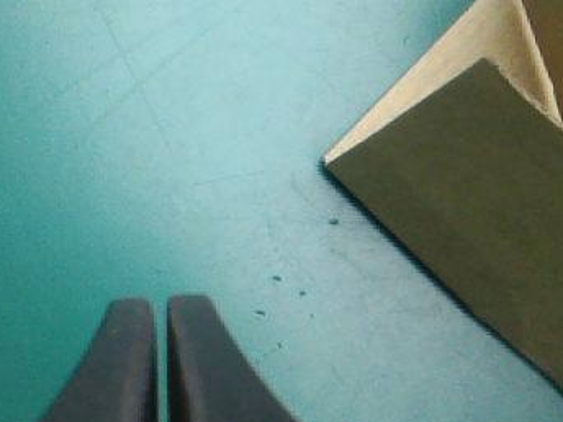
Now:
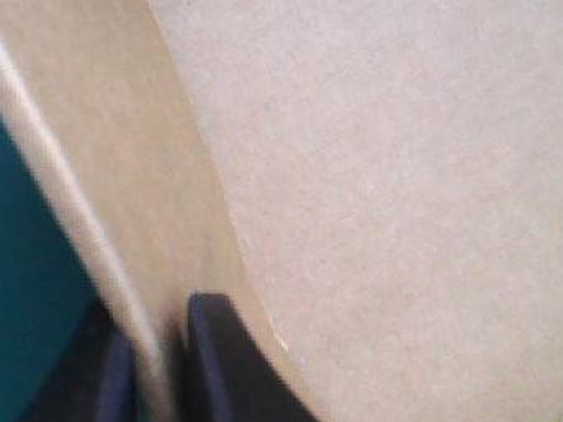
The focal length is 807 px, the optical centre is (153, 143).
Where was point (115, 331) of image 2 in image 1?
on the gripper
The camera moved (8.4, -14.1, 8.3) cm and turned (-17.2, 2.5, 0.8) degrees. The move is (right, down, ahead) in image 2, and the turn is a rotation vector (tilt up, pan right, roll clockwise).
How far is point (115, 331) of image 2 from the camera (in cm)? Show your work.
Same point in image 1: it moves with the camera, so can't triangulate
Depth ~ 10.3 cm
